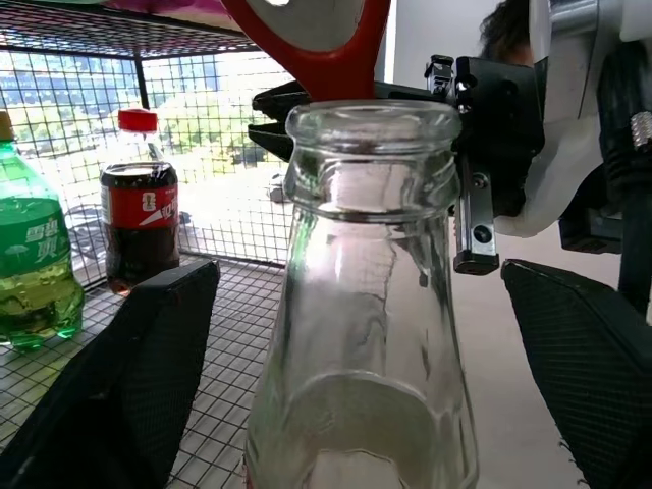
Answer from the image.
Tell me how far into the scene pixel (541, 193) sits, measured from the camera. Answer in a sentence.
It's 13.6 centimeters away.
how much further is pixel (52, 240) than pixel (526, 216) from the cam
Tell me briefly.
12.0 centimeters more distance.
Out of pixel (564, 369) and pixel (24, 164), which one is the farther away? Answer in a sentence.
The more distant is pixel (24, 164).
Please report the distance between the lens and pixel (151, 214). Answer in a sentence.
It's 31.8 centimeters away.
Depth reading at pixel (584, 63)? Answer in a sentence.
Pixel (584, 63) sits about 10.0 centimeters away.
